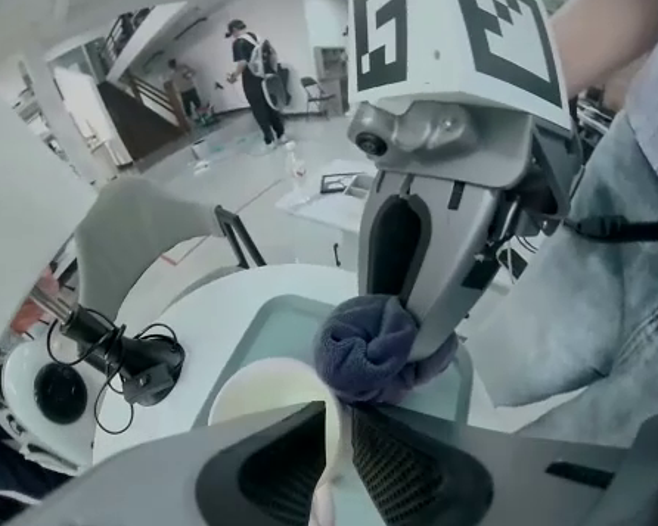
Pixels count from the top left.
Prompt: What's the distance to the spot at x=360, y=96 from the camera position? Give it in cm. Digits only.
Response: 11.8

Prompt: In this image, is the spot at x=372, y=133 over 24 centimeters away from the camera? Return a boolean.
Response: false

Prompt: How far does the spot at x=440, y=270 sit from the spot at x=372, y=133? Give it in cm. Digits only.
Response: 8.3

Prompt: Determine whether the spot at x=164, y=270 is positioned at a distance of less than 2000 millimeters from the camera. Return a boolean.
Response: true

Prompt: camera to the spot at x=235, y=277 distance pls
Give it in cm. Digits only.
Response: 31.8

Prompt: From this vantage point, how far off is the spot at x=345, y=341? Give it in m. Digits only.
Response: 0.105

